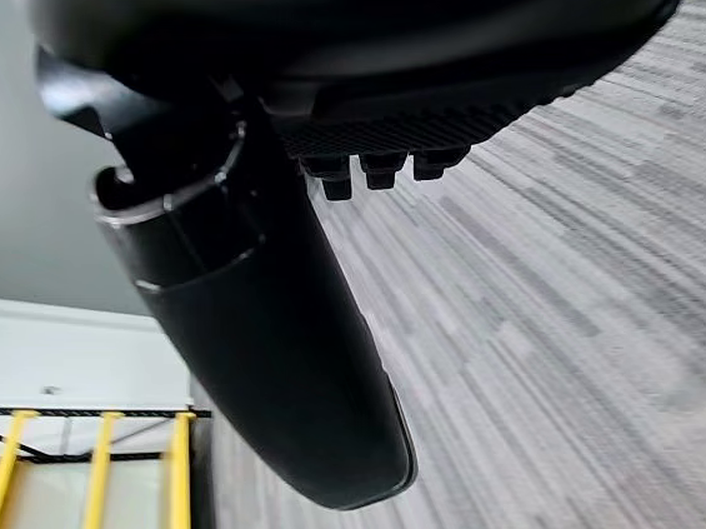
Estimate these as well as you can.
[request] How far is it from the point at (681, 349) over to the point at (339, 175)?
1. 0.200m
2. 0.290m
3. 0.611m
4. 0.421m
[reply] 3
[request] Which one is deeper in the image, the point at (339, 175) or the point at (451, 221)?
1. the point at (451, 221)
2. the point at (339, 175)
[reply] 1
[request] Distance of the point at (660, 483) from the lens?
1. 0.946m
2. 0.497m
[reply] 2
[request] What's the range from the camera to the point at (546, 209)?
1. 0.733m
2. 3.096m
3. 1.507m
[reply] 1
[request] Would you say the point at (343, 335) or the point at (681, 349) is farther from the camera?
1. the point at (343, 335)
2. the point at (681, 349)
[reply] 2
